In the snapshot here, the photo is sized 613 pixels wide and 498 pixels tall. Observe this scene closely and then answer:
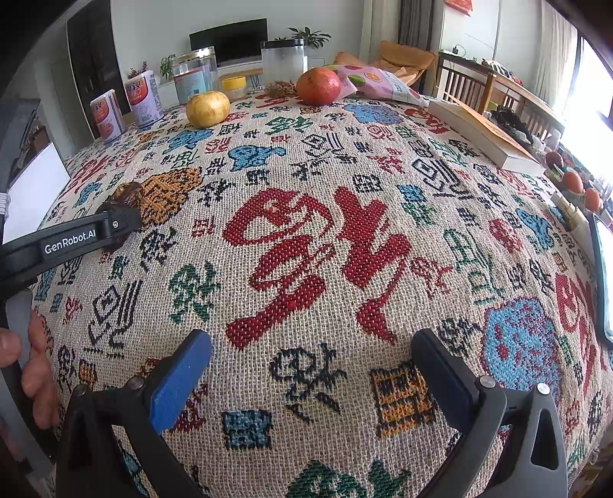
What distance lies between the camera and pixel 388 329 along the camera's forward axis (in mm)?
112

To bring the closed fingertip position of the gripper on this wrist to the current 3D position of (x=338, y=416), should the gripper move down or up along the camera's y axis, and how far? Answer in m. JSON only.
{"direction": "down", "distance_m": 0.031}

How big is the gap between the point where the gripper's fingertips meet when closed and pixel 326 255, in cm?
4.3

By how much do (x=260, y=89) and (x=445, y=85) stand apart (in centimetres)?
201.2

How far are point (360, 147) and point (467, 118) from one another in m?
0.220

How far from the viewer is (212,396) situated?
0.092 metres

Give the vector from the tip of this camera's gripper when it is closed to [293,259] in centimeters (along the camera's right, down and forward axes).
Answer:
(-1.1, -3.9, 0.9)

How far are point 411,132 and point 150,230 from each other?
12.00 inches

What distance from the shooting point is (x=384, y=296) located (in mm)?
123

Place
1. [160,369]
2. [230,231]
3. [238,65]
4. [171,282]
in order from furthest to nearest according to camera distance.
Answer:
[238,65] → [230,231] → [171,282] → [160,369]

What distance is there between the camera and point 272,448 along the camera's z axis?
0.079m

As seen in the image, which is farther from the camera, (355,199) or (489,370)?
(355,199)

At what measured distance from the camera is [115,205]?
0.132 metres

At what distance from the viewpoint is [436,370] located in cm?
7.9

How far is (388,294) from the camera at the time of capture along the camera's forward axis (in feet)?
0.406

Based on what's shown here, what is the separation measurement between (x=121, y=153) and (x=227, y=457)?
17.35 inches

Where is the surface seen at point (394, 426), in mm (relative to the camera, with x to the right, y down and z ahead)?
(38, 74, 83)

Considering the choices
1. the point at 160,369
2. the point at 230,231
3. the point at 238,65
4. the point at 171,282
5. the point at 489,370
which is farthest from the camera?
the point at 238,65

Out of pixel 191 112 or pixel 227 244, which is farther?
pixel 191 112

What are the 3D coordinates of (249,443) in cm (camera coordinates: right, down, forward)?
(-2.7, 8.0, 8.0)

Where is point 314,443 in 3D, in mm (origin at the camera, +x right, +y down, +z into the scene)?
(2, 78, 81)

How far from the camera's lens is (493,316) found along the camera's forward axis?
111mm

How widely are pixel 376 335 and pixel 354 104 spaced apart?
0.363m

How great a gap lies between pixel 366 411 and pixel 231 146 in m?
0.264

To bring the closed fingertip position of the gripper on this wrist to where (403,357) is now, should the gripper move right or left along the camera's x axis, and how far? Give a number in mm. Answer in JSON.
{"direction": "right", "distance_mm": 45}

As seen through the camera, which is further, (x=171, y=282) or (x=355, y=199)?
(x=355, y=199)

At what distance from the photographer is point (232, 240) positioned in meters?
0.148
